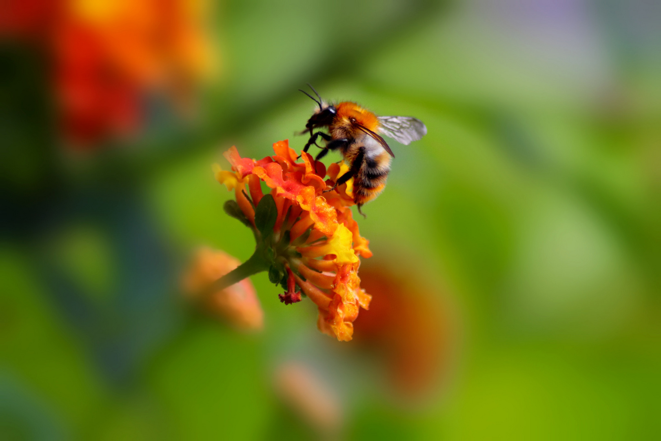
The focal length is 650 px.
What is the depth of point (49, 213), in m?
0.064
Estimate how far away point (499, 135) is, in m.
0.123
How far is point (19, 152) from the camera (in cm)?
6.3
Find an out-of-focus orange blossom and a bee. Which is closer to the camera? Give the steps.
Out-of-focus orange blossom: pixel (407, 329), depth ≈ 11.1 cm
Bee: pixel (360, 142), depth ≈ 7.6 cm
Depths: 7.6 < 11.1
Answer: bee
